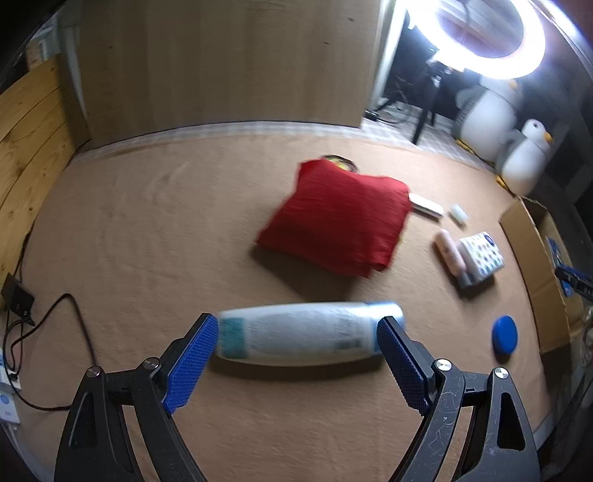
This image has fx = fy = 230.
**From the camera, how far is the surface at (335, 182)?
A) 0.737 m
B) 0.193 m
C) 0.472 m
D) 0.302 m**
B

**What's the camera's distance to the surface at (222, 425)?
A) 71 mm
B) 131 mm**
B

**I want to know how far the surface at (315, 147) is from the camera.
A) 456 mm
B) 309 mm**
B

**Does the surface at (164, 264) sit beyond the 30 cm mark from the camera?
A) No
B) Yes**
A

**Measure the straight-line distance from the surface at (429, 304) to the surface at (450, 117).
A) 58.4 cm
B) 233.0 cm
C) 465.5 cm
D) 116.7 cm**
A

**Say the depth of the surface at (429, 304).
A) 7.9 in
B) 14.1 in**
A

